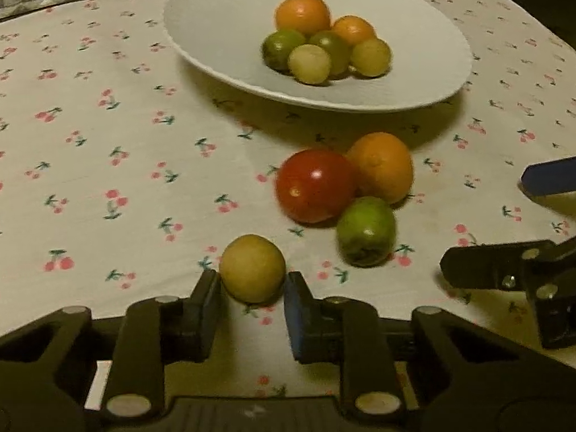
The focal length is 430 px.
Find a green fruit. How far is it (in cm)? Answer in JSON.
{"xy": [367, 226], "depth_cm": 17.5}
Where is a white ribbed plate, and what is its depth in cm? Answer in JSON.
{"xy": [218, 17], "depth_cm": 29.0}
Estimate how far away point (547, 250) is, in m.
0.119
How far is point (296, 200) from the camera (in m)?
0.187
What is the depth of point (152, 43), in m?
0.302
